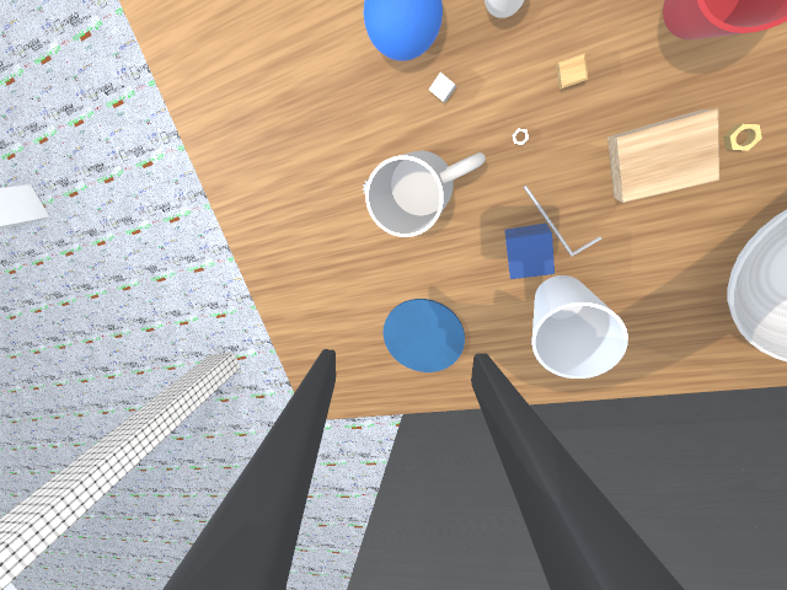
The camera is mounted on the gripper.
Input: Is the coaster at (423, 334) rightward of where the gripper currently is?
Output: yes
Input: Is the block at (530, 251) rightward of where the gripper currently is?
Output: yes
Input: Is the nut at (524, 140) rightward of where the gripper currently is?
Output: yes
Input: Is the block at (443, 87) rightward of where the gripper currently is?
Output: yes
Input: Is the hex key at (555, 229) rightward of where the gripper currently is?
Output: yes
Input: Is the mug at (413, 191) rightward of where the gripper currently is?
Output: yes
